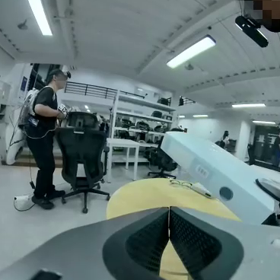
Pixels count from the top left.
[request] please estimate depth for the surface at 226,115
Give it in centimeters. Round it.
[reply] about 445 centimeters
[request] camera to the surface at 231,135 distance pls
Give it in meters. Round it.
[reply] about 4.29 meters
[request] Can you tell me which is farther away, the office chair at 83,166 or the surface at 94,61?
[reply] the surface at 94,61
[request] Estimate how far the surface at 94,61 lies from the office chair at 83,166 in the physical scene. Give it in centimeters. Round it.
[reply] about 317 centimeters
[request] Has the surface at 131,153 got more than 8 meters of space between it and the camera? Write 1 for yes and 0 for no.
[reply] 0
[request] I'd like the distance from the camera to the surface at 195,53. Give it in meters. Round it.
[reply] about 1.60 meters
